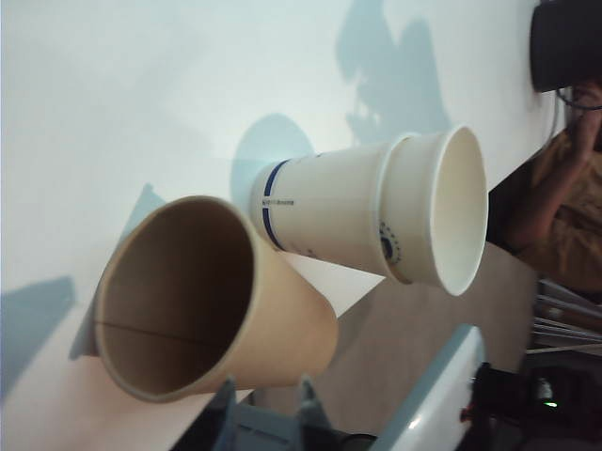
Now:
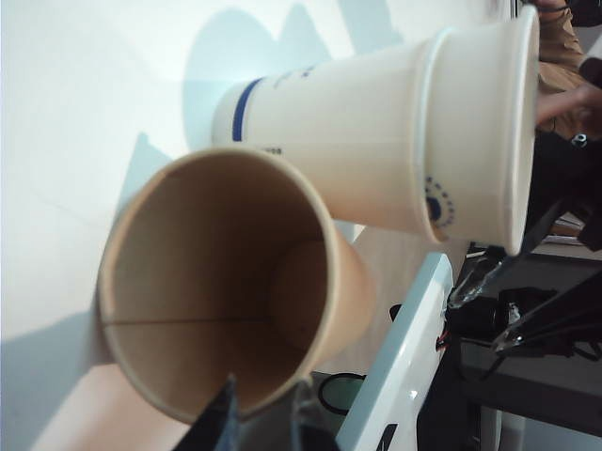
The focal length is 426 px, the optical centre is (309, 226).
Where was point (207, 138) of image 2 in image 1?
[247, 195]
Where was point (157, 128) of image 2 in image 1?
[214, 186]
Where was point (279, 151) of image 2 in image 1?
[292, 202]
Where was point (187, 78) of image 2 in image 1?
[238, 155]
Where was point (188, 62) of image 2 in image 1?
[240, 145]
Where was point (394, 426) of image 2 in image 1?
out of view
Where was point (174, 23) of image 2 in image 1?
[234, 121]
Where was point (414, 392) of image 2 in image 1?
out of view
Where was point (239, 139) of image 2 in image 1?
[268, 195]
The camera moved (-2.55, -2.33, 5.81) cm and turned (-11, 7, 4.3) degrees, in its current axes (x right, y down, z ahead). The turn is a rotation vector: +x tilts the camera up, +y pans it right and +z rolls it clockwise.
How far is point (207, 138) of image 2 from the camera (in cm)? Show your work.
Match in image 1: (247, 195)
Lens distortion: small
Without the rotation = (247, 195) rotated by (11, -7, -4.3) degrees = (184, 116)
Disparity in x = 184 − 207 = -23 px
Pixels from centre = 184 − 309 = -125 px
Depth = (focal length × move right − pixels from centre × move ahead) ÷ disparity = (426 × (-2.55) − (-125) × 5.81) ÷ (-23) = (-1086.3 − (-726.25)) ÷ (-23) = -360.05 ÷ (-23) = 15.7 cm
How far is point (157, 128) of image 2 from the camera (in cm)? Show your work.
Match in image 1: (214, 186)
Lens distortion: small
Without the rotation = (214, 186) rotated by (11, -7, -4.3) degrees = (147, 108)
Disparity in y = 108 − 128 = -20 px
Pixels from centre = 108 − 226 = -118 px
Depth = (focal length × move down − pixels from centre × move ahead) ÷ disparity = (426 × (-2.33) − (-118) × 5.81) ÷ (-20) = (-992.58 − (-685.58)) ÷ (-20) = -307 ÷ (-20) = 15.3 cm
